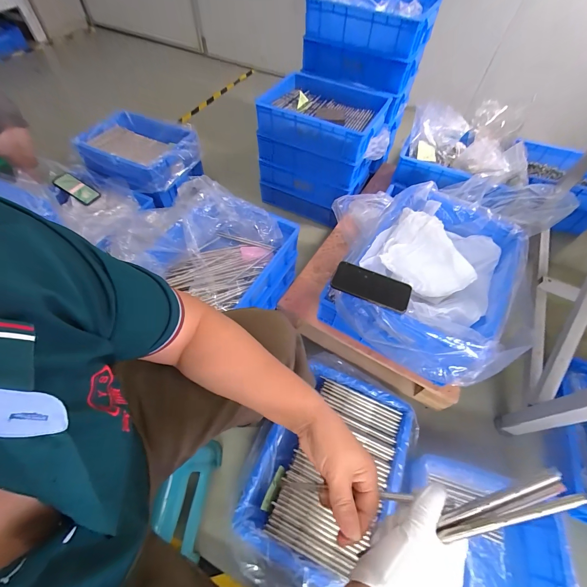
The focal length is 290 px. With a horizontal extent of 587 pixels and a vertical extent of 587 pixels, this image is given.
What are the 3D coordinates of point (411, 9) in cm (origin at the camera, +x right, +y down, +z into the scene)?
(35.9, -86.0, 88.3)

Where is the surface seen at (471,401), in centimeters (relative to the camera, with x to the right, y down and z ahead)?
(53.3, 32.4, 87.2)

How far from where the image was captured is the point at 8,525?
181 millimetres

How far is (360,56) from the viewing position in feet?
3.138

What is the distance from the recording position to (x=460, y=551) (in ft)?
0.887

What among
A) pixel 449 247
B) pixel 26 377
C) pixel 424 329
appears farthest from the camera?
pixel 449 247

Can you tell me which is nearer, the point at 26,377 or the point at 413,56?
the point at 26,377

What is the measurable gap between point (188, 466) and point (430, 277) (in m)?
0.653

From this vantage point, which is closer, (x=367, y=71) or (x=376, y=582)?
(x=376, y=582)

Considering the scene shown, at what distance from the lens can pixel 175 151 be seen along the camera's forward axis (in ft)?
3.870

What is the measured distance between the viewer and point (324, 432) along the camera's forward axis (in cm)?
32.1

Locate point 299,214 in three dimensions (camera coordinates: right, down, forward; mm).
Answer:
(25, -347, 1273)

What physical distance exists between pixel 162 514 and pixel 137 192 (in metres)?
1.122

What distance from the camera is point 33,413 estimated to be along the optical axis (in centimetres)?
16.4

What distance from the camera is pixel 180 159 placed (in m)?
1.199

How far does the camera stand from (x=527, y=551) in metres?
0.655

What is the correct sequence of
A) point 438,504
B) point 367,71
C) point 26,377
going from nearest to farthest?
point 26,377 < point 438,504 < point 367,71

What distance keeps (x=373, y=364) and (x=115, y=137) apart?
5.081 feet

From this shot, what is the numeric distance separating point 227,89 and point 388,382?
87.06 inches

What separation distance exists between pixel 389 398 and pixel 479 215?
52.3 centimetres

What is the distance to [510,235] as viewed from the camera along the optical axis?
718 millimetres

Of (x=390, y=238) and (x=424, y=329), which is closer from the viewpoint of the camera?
(x=424, y=329)

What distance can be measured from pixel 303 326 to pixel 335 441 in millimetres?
570
